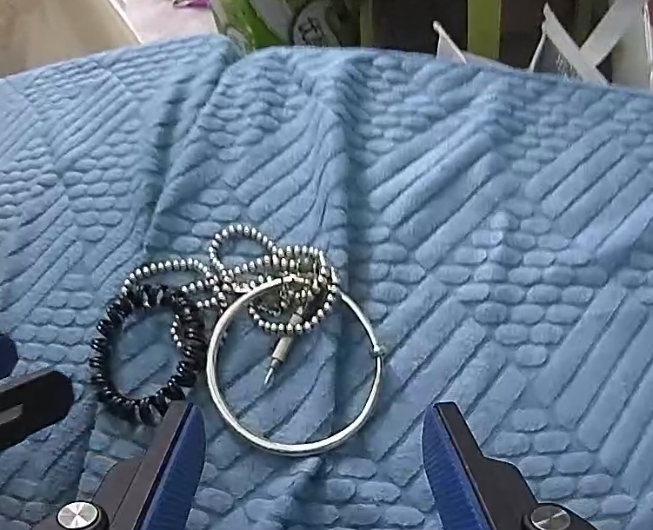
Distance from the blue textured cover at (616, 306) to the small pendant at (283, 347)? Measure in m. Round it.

0.13

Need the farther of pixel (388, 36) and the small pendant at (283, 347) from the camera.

pixel (388, 36)

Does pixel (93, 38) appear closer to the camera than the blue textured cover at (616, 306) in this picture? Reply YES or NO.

NO.

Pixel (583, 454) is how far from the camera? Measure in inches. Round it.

6

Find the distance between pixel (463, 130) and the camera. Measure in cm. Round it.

24

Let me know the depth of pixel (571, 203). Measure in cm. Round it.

22

